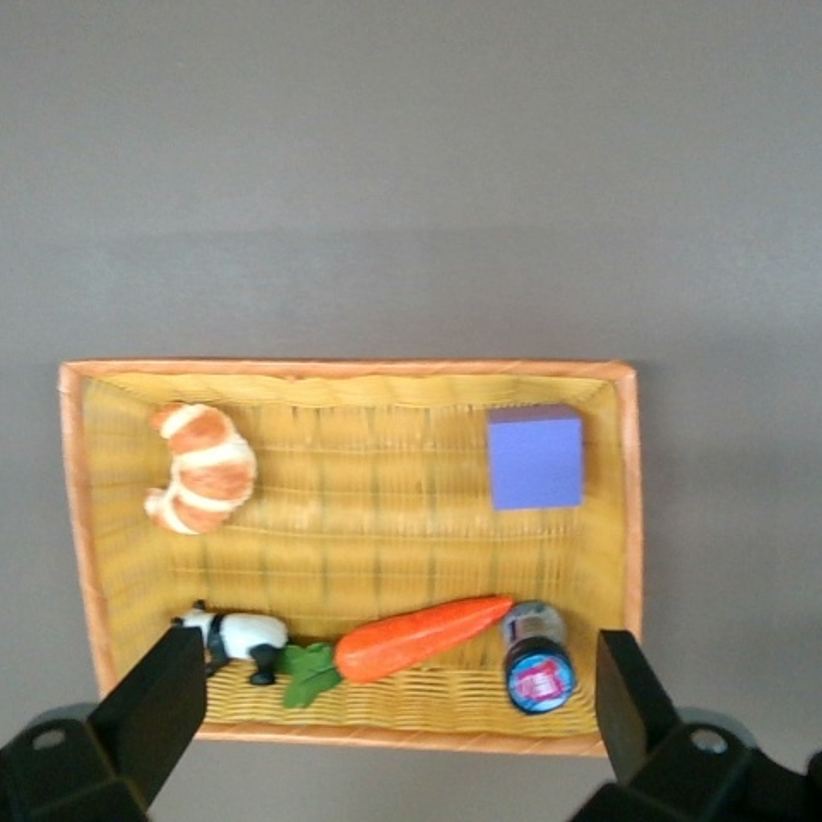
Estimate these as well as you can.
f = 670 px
1. How far does the hand need to go straight ahead to be even with the basket at (370, 521), in cm?
35.3
2. Lateral shift needed to align the end effector with the basket at (370, 521), in cm? Count right as positive.
-4.6
